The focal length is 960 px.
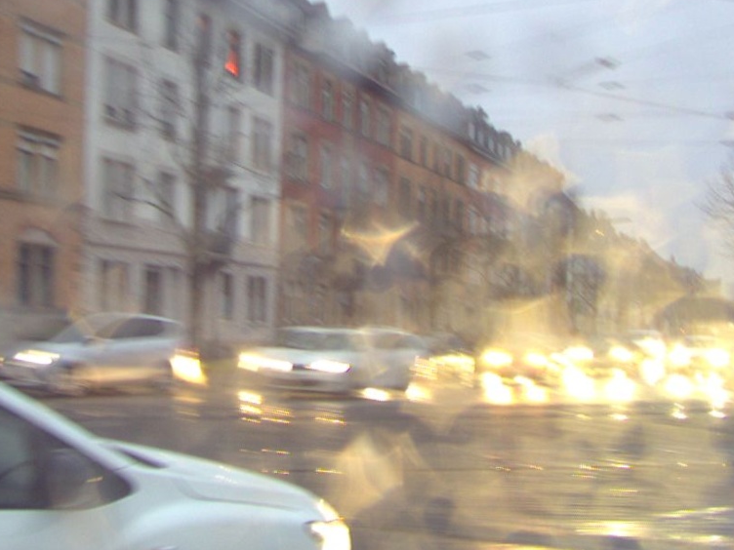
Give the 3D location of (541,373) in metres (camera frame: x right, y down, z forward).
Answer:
(5.15, 2.95, 30.89)

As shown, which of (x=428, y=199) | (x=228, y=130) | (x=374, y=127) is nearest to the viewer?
(x=428, y=199)

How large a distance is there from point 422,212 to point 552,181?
13.5 metres

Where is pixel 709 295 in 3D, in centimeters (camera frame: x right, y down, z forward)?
(972, 63, 3047)

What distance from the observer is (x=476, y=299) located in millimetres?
80227

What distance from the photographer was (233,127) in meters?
43.4

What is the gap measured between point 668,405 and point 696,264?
406 centimetres

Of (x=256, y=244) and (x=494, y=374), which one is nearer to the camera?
(x=494, y=374)

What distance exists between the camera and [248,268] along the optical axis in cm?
4444

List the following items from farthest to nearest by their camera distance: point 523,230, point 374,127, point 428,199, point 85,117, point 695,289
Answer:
point 374,127
point 523,230
point 428,199
point 85,117
point 695,289

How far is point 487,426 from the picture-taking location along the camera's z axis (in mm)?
13716

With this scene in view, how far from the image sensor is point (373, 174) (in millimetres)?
59573

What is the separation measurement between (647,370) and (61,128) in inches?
791

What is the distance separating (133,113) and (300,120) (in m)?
14.9

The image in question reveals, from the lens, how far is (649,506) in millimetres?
8466

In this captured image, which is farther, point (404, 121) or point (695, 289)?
point (404, 121)

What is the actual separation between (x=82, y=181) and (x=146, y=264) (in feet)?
17.0

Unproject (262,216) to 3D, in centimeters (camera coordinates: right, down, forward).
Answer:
(-511, -268, 4621)

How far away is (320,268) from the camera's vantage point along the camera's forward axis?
2042 inches

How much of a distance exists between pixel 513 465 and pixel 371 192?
4962 centimetres

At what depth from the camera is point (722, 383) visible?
30181 mm

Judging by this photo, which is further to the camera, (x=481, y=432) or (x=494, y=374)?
(x=494, y=374)

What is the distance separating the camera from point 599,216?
3955cm
